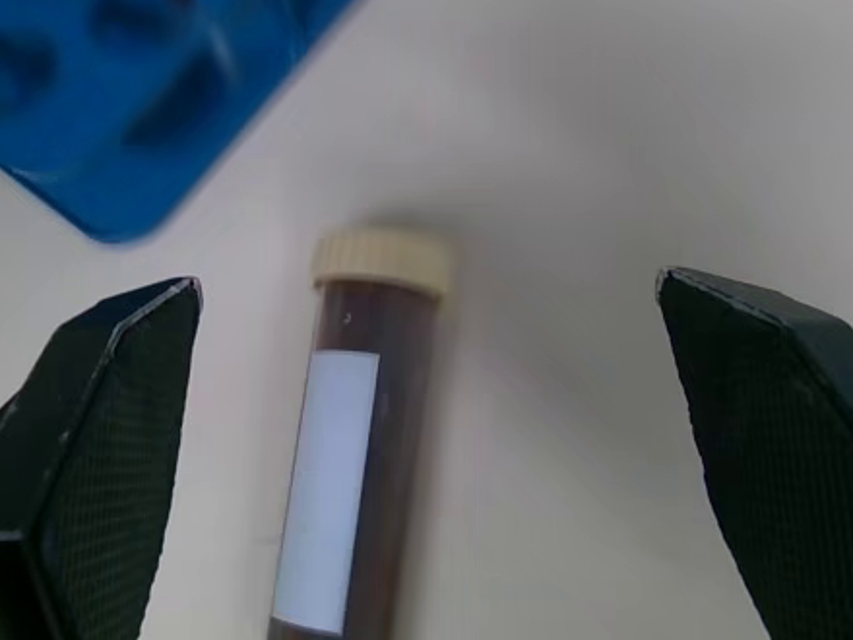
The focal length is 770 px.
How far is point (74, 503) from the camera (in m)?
0.063
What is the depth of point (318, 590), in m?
0.162
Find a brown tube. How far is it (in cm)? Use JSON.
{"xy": [340, 503], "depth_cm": 16.5}
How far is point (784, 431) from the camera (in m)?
0.072
